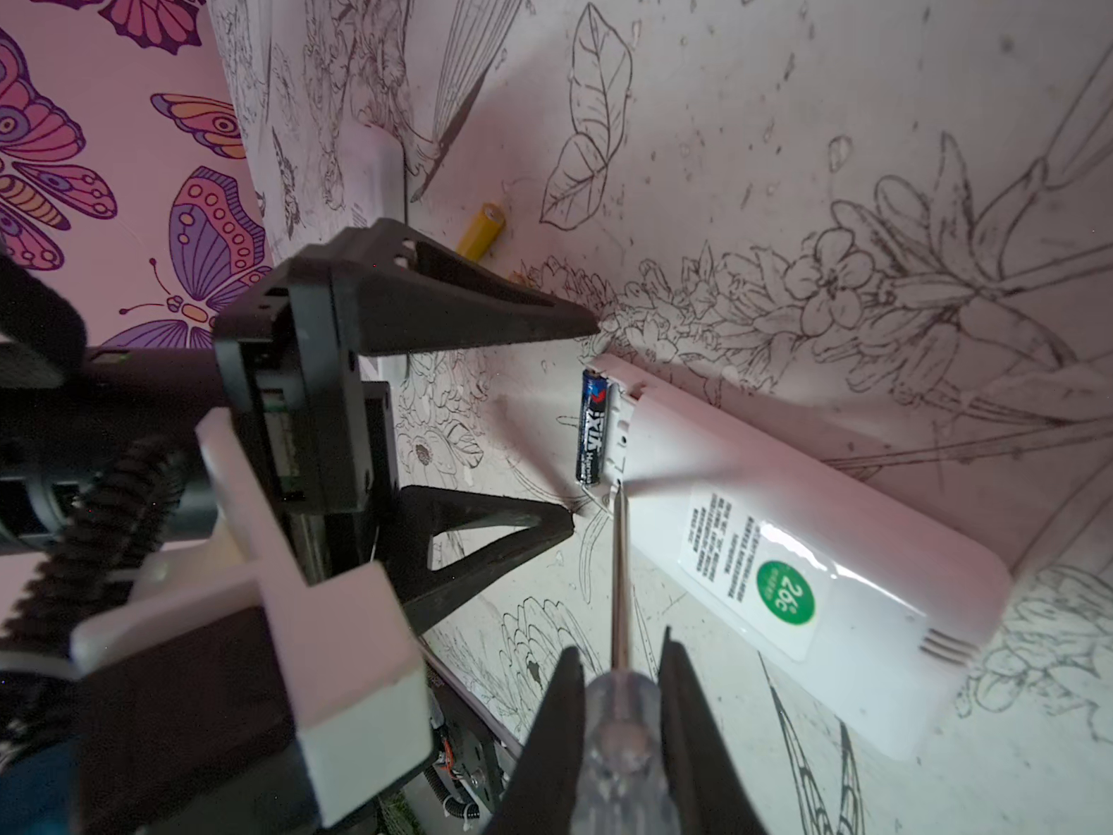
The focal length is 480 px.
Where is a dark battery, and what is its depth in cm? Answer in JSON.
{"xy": [592, 384], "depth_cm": 16.0}
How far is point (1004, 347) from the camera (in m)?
0.093
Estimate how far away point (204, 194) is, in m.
0.546
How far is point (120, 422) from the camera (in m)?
0.128
